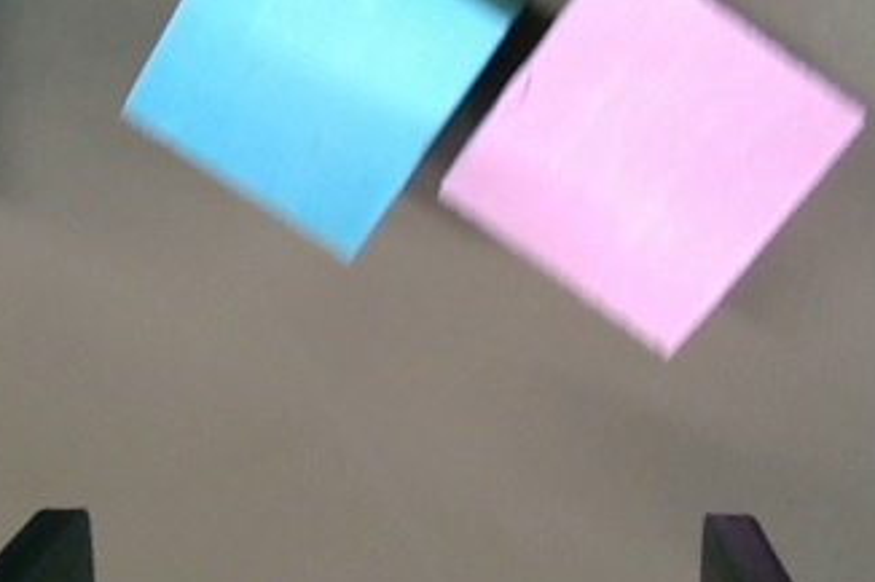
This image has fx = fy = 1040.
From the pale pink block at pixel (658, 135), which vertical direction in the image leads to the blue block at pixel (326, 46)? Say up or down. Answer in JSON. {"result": "up"}
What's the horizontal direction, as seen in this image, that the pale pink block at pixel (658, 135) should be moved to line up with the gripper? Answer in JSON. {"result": "left"}
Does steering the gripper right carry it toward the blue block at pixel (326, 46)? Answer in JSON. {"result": false}
